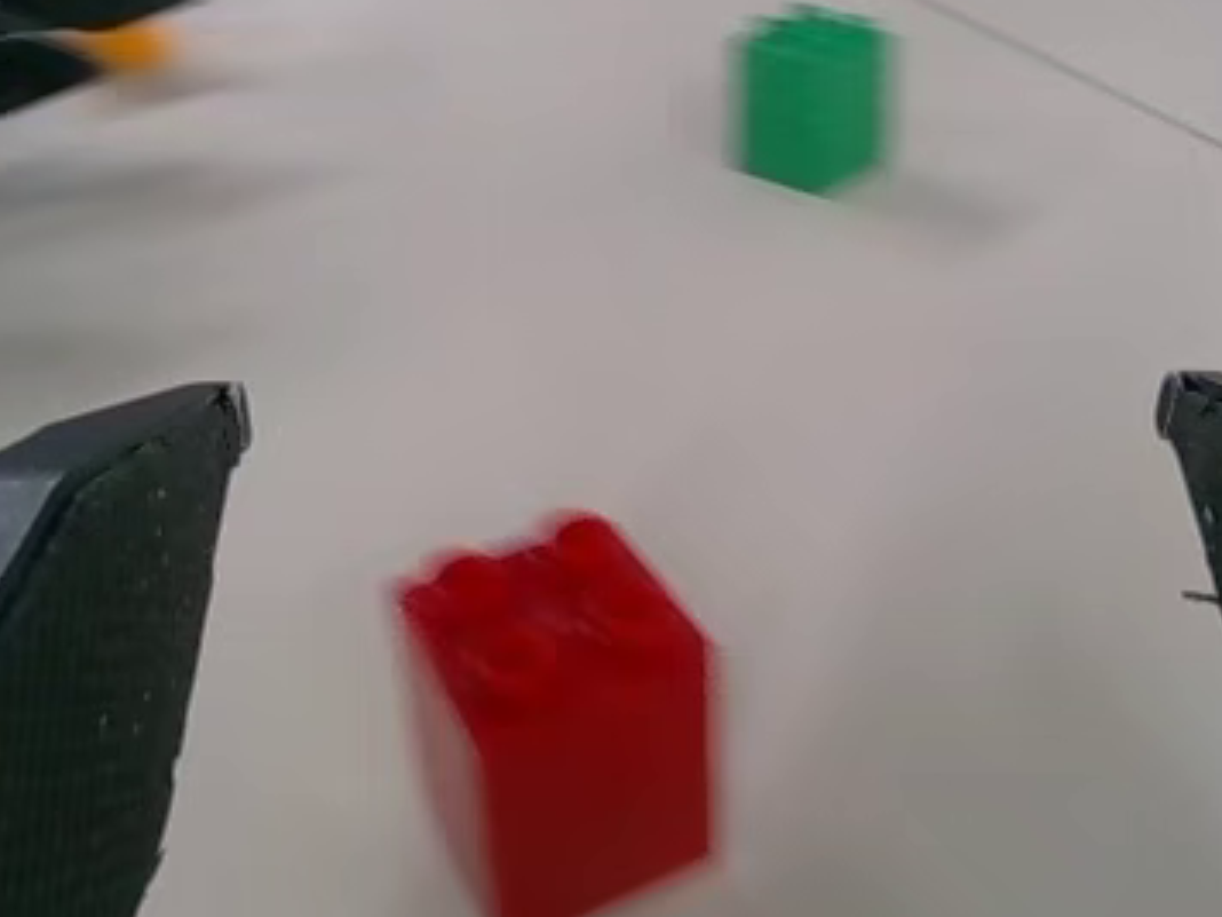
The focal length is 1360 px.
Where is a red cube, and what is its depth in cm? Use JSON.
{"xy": [554, 661], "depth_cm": 15.7}
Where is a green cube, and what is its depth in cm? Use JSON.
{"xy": [808, 66], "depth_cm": 35.6}
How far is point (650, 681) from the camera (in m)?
0.16
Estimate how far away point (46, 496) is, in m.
0.07
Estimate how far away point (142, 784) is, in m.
0.08
